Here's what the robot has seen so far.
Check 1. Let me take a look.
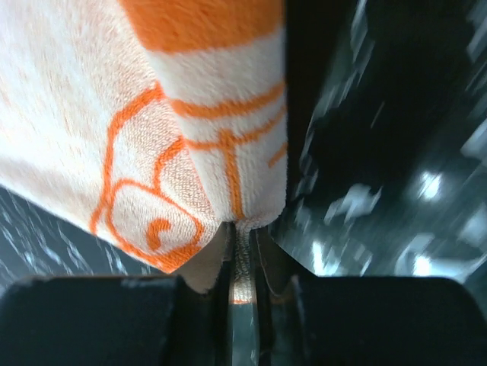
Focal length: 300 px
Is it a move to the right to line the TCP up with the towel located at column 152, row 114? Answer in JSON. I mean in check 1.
{"answer": false}
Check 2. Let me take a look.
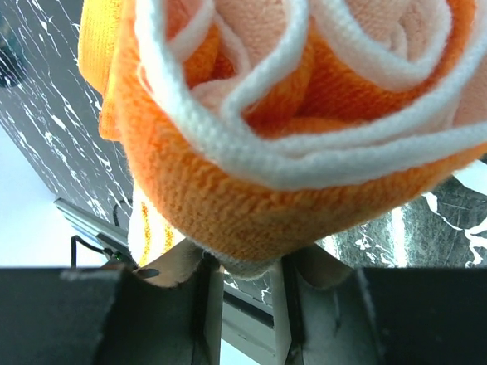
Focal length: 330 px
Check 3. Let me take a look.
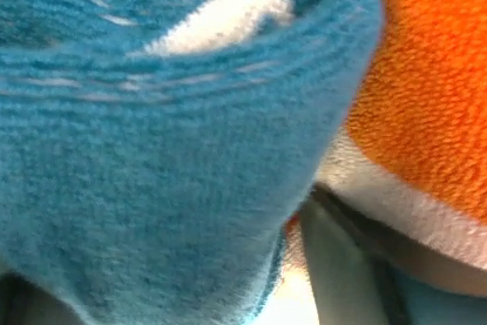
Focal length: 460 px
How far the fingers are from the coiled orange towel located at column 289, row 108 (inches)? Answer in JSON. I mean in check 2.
{"answer_in": 3.4}
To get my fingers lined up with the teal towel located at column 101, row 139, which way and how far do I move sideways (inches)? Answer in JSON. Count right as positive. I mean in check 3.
{"right_in": -0.6}
